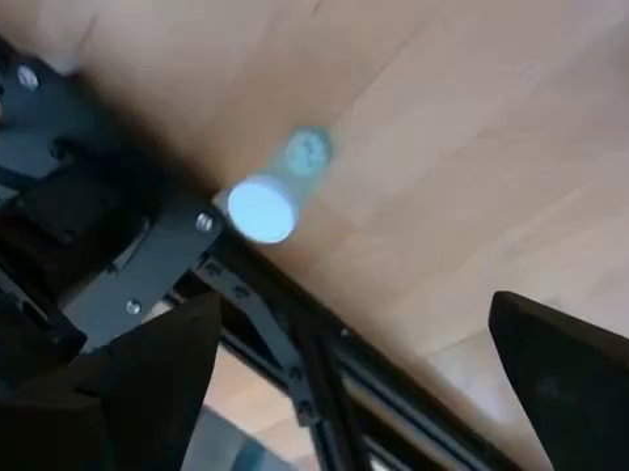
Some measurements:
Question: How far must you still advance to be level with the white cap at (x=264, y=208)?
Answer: Ignoring sideways offset, the white cap at (x=264, y=208) is ahead of the fingertips along the gripper's pointing direction by 0.058m.

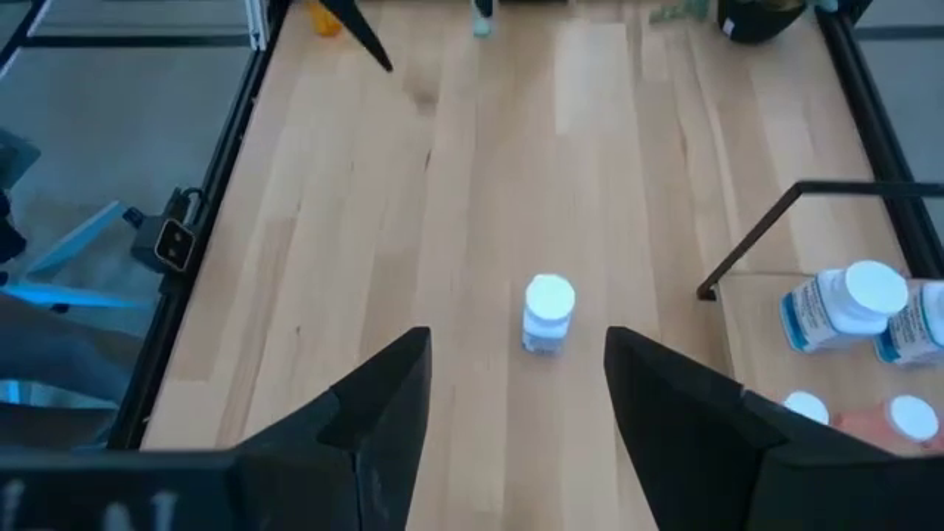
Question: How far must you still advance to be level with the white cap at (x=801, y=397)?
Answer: Ignoring sideways offset, the white cap at (x=801, y=397) is ahead of the fingertips along the gripper's pointing direction by 0.167m.

